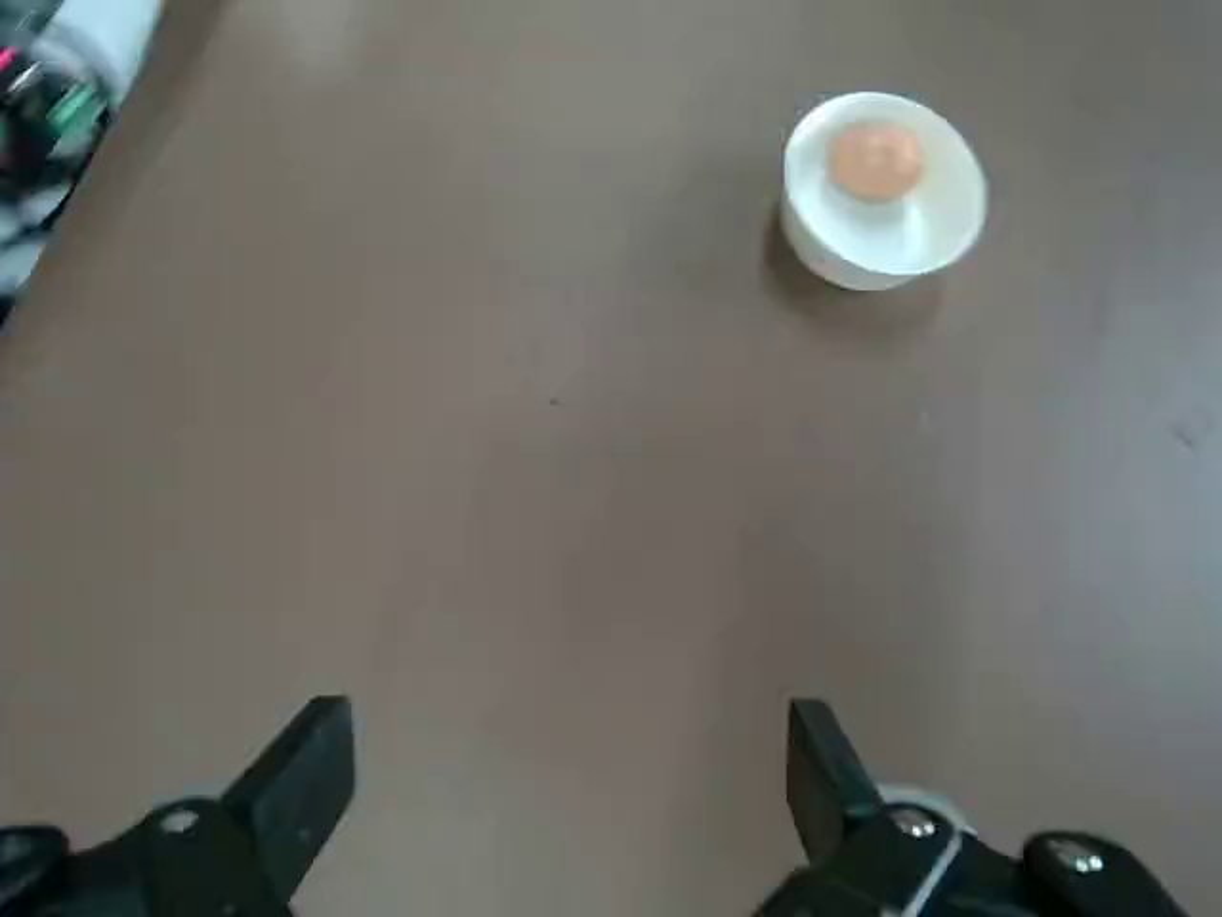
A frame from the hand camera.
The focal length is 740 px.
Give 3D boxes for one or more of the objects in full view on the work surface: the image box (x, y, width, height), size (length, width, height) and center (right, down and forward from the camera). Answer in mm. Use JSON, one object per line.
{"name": "white cup", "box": [781, 92, 206, 198], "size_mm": [121, 115, 48], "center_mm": [155, -155, 452]}

